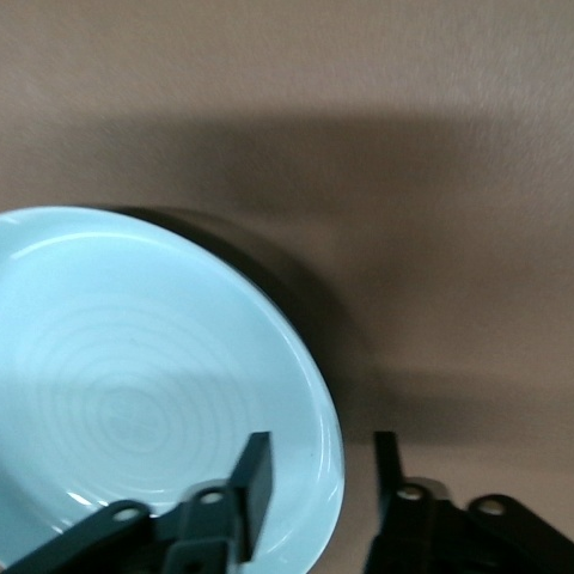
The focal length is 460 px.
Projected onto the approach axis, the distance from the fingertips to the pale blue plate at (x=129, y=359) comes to 0.025 m.
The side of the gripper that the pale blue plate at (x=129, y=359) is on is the left.
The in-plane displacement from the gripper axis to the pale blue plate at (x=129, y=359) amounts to 0.078 m to the left and 0.029 m up.
